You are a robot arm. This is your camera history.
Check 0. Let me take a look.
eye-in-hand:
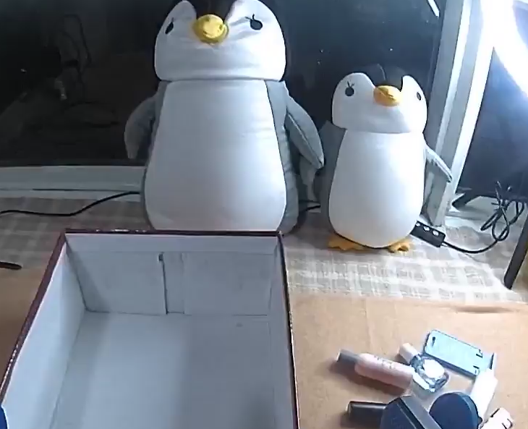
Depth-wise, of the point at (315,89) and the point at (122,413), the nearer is the point at (122,413).
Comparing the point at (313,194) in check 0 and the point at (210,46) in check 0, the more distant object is the point at (313,194) in check 0.
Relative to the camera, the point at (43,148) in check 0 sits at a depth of 23.9 in.
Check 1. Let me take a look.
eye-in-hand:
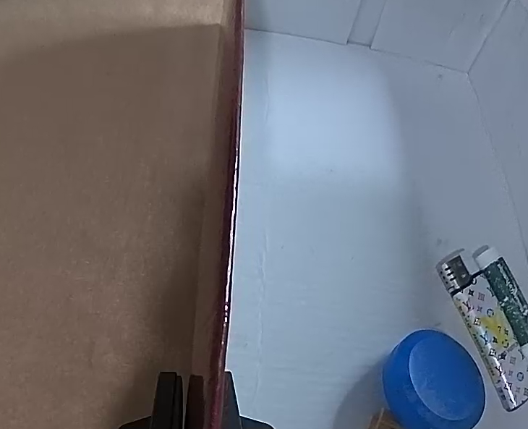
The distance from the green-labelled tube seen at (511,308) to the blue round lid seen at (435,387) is 2.9 in.
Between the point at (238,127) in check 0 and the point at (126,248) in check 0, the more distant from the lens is the point at (238,127) in check 0.
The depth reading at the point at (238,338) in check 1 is 7.1 in.
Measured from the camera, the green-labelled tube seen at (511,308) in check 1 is 7.8 in away.
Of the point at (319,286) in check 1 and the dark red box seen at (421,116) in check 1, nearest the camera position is the point at (319,286) in check 1.
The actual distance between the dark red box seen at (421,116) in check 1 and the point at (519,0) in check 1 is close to 4.5 in.
